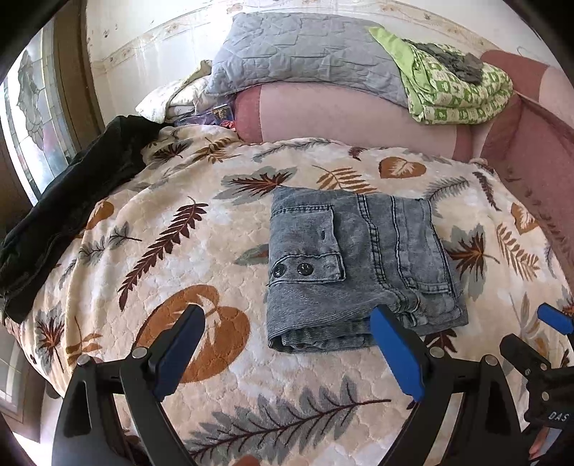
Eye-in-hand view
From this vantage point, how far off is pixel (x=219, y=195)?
0.382 m

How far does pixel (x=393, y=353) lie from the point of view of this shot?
0.079 m

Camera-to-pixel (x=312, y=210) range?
0.260 m

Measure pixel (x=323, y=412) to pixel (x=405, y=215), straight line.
0.242 m

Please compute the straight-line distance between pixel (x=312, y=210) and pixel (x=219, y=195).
0.203 m

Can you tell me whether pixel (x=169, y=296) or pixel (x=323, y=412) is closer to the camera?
pixel (x=323, y=412)

